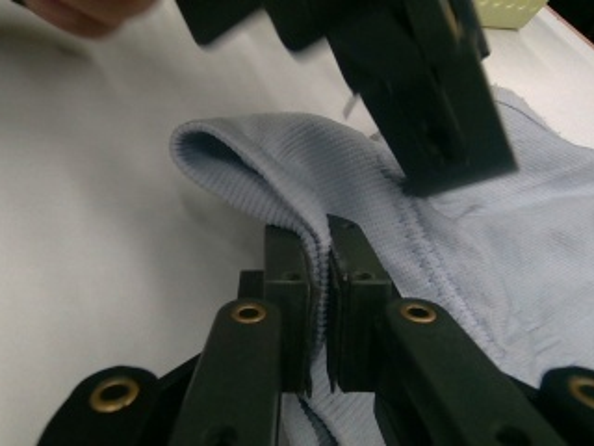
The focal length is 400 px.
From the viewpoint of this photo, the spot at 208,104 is 15.3 cm away.
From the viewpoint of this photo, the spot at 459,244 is 14.0 cm away.
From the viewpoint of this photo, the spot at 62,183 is 11.3 cm away.
